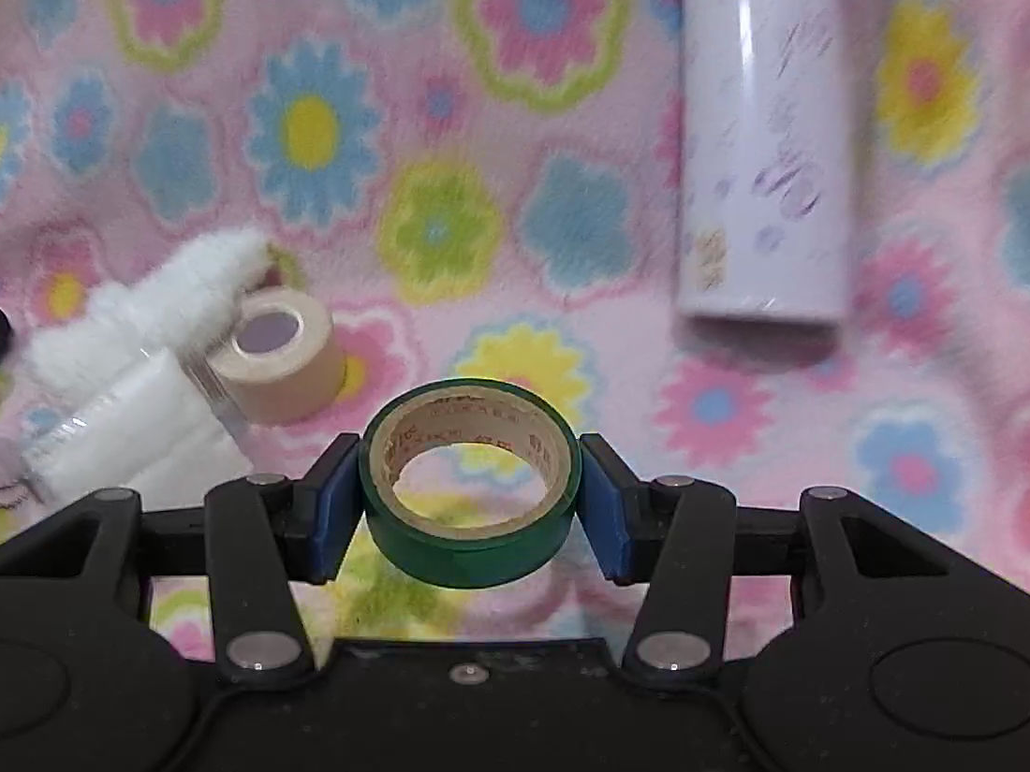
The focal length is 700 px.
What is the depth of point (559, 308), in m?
0.268
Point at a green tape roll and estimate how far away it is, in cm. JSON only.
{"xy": [467, 408], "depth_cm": 14.4}
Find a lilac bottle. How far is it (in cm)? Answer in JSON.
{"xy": [764, 214], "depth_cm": 20.9}
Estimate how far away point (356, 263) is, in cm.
28.8
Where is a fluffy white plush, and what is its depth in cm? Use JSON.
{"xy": [182, 307], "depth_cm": 23.8}
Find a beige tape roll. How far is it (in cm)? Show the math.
Pixel: (280, 366)
Opposite edges: (228, 394), (331, 317)
Span in the image = √((331 − 228)² + (394 − 317)²) = 129 px
Physical span ≈ 4.6 cm
Depth = focal length × physical span ÷ span in the image = 700 × 4.6 ÷ 129 = 25.0 cm
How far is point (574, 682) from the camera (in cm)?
5.4
